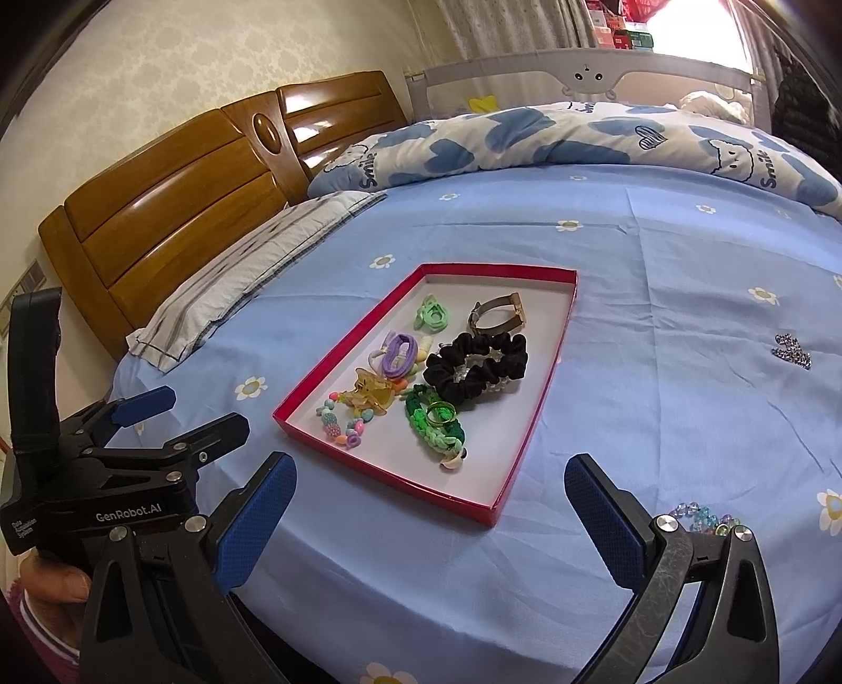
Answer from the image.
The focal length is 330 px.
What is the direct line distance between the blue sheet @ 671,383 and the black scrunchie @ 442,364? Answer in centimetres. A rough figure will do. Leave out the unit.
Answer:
20
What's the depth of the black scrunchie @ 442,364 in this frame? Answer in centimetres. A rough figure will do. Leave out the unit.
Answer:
27
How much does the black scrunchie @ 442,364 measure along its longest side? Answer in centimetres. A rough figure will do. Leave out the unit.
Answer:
9
